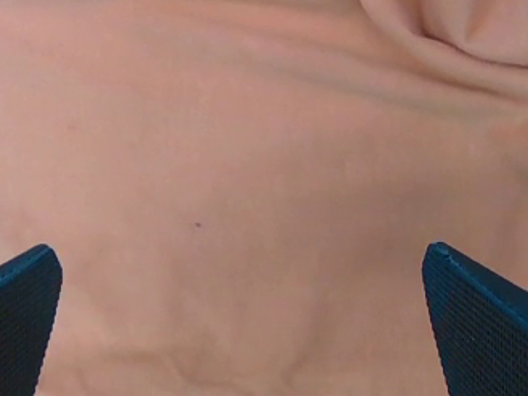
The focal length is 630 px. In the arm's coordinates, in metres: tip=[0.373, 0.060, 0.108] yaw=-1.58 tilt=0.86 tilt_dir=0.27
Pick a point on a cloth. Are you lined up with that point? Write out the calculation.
Cloth: at (238, 44)
Going straight down, the gripper lands at: (323, 213)
Offset right in the picture ~ -0.033 m
Offset up in the picture ~ 0.065 m
Picture right, in the arm's axes = (cos(yaw), sin(yaw)) = (cos(-1.58), sin(-1.58)) = (-0.009, -1.000)
Picture up, in the arm's axes = (-sin(yaw), cos(yaw)) = (1.000, -0.009)
Move = offset right * picture right + offset up * picture up = -0.033 * (-0.009, -1.000) + 0.065 * (1.000, -0.009) = (0.065, 0.032) m
New position = tip + move = (0.373, 0.060) + (0.065, 0.032) = (0.438, 0.092) m
Length of the move = sqrt(0.065**2 + 0.032**2) = 0.072 m
Lined up (within 0.02 m)? 0.072 >= 0.02, so no
